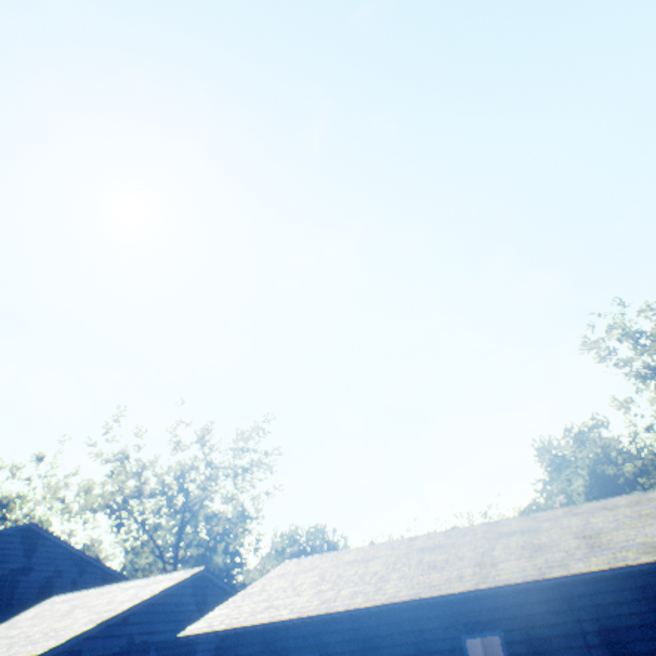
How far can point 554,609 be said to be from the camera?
433 inches

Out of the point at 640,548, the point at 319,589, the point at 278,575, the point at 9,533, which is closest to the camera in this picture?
the point at 640,548

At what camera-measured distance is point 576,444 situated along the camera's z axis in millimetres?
68909

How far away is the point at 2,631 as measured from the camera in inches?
643

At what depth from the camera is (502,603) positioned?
11538 millimetres

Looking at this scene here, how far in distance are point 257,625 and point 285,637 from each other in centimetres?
129

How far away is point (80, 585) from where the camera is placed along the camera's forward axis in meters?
25.3

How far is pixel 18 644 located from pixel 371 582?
10032mm

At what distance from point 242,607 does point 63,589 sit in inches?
594

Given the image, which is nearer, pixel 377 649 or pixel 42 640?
pixel 377 649

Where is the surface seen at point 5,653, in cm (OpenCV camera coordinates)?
(-853, 875, 1317)

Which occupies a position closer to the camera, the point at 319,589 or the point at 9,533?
the point at 319,589

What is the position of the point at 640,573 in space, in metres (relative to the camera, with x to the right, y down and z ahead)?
(7.43, 5.84, 10.58)

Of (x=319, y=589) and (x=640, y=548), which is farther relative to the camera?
(x=319, y=589)

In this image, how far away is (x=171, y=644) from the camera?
16624 mm

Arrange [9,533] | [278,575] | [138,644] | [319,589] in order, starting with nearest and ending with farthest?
[319,589] → [138,644] → [278,575] → [9,533]

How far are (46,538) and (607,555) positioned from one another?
2521 centimetres

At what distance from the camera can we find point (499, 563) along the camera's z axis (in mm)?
12116

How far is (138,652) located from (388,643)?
27.8ft

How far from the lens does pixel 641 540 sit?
1088 centimetres

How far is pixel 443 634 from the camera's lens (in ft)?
38.7

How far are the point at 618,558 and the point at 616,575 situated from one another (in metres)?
0.97

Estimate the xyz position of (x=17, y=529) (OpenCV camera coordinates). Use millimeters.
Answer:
(-14193, 9377, 22860)
